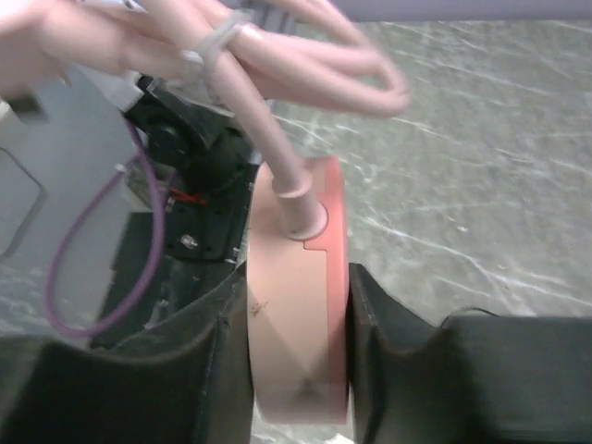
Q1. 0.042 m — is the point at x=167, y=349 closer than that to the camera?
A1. No

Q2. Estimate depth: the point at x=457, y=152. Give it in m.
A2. 0.41

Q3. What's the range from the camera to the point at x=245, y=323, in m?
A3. 0.11

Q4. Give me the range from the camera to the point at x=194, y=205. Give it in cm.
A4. 42

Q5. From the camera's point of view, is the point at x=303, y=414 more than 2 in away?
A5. Yes

